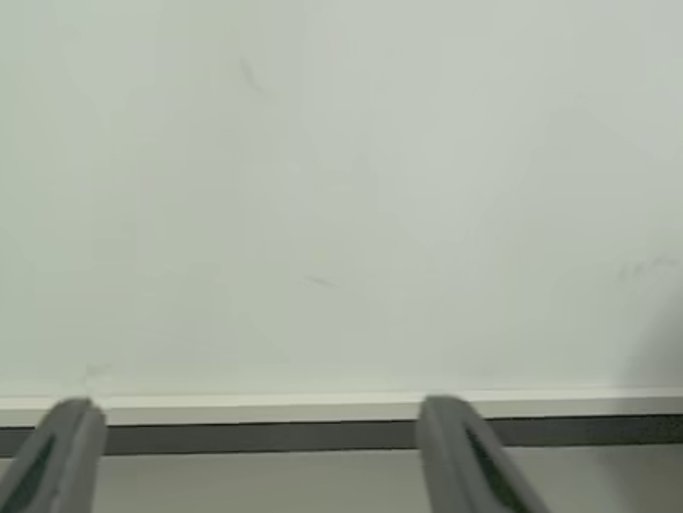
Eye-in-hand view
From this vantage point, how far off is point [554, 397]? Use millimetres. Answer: 770 mm.
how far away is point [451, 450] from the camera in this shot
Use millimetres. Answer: 94 mm.
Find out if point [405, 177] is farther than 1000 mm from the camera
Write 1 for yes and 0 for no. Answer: 0
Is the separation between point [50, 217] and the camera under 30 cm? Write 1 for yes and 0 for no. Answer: 0
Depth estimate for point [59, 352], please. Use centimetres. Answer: 65 cm.
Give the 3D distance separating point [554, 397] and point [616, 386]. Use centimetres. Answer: 7 cm.
